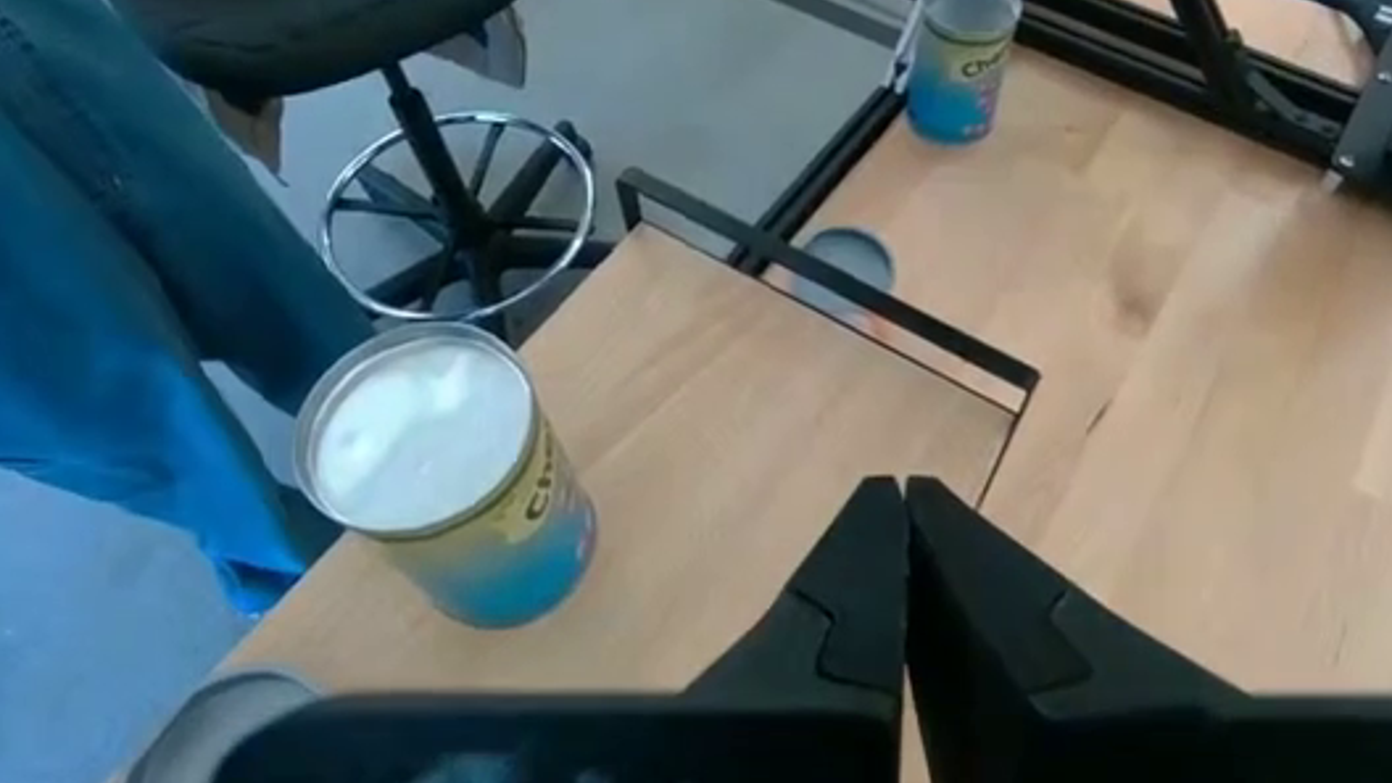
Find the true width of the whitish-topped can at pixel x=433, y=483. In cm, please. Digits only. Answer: 6
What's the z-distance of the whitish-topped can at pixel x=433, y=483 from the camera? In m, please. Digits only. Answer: 0.23
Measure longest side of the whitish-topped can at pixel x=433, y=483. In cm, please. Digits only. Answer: 11
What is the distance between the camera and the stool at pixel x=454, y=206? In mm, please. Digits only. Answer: 1358
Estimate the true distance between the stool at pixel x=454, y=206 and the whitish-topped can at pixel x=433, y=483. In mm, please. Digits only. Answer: 1255
